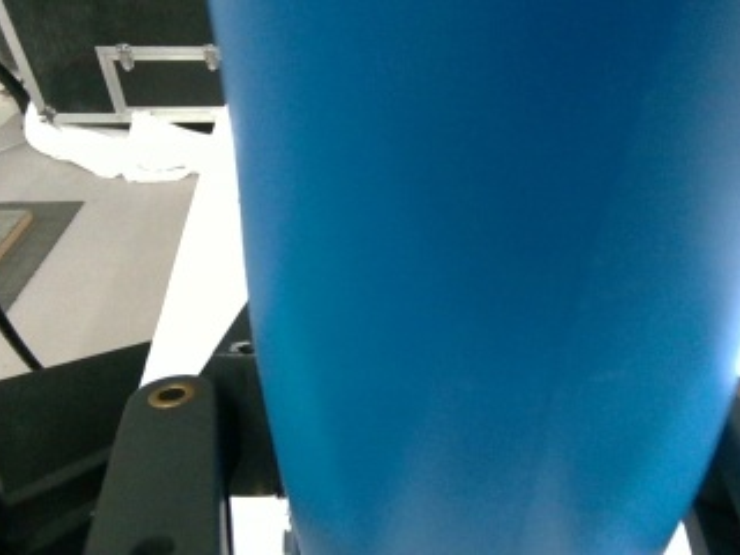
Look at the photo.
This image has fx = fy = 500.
How far do you reckon the surface at (x=70, y=512) is from the blue wall near (x=498, y=257), in mm?
68 millimeters
Compute the depth of the blue wall near (x=498, y=257) in camera coordinates. Use mm.
40 millimeters
How far into the scene is the surface at (x=61, y=509), counting from the camera, in mm?
69 millimeters
Who's closer to the camera, the surface at (x=234, y=225) or the surface at (x=70, y=512)?
The surface at (x=70, y=512)
Need to know the nearer one: the surface at (x=28, y=93) or the surface at (x=183, y=33).
The surface at (x=183, y=33)
Checking: how far is the surface at (x=52, y=276) from my camera right now, in mm?
1384 millimeters
